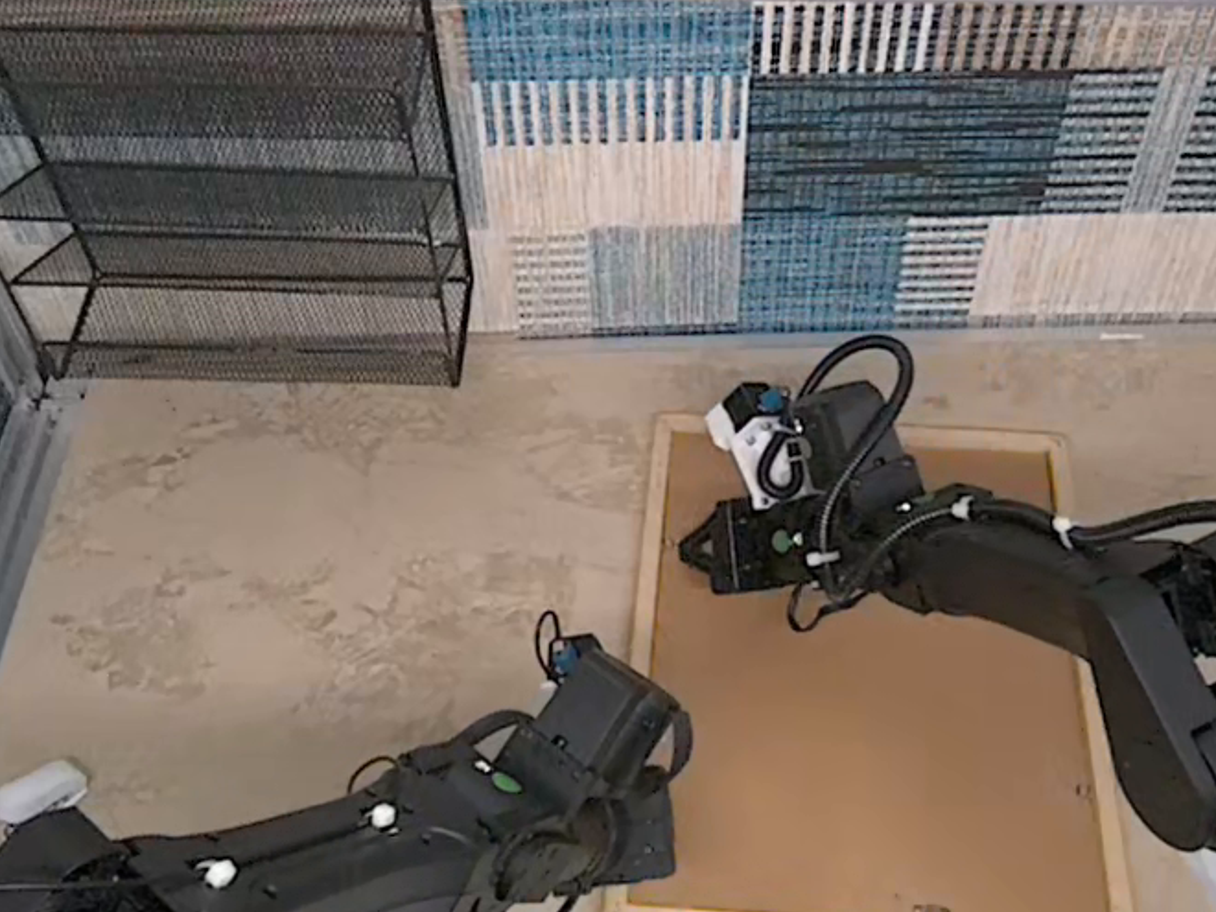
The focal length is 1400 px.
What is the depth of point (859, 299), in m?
1.25
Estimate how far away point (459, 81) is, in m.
1.08
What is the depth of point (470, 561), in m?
1.09
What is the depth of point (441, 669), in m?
1.04
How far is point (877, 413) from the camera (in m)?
0.89
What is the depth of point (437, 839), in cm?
60.5
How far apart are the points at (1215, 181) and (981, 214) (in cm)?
19.2
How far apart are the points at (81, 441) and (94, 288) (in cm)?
13.1
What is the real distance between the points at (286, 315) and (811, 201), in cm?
47.1
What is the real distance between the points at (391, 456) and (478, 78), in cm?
31.3
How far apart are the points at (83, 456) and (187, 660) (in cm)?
24.2
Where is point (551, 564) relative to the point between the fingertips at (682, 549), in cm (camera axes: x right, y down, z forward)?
-10.2, 1.3, 2.4
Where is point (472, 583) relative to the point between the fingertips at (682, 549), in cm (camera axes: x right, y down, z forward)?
-16.2, 2.6, 0.9
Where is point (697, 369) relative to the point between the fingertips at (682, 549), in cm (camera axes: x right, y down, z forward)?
1.6, -14.8, 13.1
